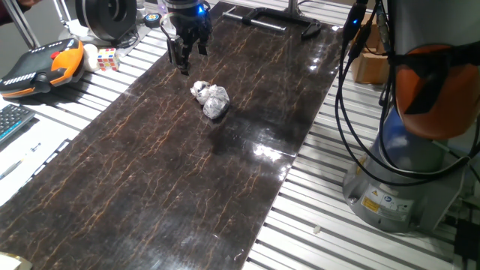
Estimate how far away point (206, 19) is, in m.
0.797
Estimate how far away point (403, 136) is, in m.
0.530
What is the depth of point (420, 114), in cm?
48.8
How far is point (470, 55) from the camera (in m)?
0.439
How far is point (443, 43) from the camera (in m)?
0.444
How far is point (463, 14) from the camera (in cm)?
42.6
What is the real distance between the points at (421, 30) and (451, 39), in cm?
3.7
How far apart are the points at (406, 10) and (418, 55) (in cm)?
6.1
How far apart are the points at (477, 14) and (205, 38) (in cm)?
54.7
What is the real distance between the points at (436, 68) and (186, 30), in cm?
48.7
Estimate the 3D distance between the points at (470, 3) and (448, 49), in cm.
5.7
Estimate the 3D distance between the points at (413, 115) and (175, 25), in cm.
49.2
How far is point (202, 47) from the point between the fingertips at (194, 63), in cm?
4.7
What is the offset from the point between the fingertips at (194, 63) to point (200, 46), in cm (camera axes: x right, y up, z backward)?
1.3, 4.5, -1.2
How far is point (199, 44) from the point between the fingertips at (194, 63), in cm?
5.0
